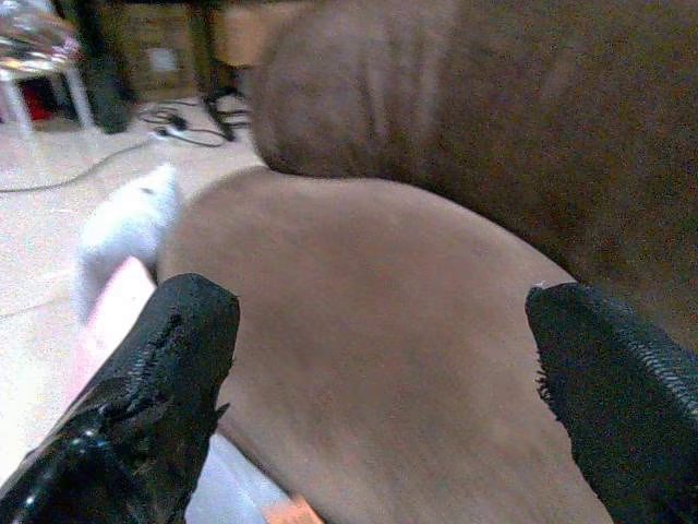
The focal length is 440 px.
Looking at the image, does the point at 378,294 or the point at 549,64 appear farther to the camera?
the point at 549,64

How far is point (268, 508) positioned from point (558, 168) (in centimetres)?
53.6

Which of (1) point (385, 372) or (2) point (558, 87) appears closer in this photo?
(1) point (385, 372)

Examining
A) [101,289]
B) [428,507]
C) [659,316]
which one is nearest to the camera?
[428,507]

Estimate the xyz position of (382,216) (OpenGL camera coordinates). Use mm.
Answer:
(48, 58, -637)

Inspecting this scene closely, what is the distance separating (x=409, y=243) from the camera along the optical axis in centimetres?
58.1

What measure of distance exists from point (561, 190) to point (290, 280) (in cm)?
38.8

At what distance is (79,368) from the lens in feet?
1.711

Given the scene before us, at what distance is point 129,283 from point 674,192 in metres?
0.643

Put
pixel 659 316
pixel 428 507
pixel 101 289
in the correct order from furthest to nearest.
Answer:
pixel 101 289, pixel 659 316, pixel 428 507

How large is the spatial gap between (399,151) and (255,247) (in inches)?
13.21

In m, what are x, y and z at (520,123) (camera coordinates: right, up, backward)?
(0.246, 0.190, -0.633)

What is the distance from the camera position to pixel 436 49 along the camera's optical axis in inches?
27.14

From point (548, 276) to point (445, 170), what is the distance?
9.60 inches

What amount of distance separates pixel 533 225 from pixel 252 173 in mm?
458

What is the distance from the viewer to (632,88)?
1.775 ft

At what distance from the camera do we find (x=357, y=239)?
1.863ft

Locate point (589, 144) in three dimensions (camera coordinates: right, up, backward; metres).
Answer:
(0.312, 0.145, -0.572)

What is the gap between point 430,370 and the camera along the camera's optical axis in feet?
1.380

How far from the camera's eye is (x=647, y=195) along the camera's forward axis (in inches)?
19.98

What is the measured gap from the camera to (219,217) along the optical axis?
2.000ft

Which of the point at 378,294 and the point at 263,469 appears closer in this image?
the point at 263,469

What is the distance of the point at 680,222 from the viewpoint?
17.91 inches
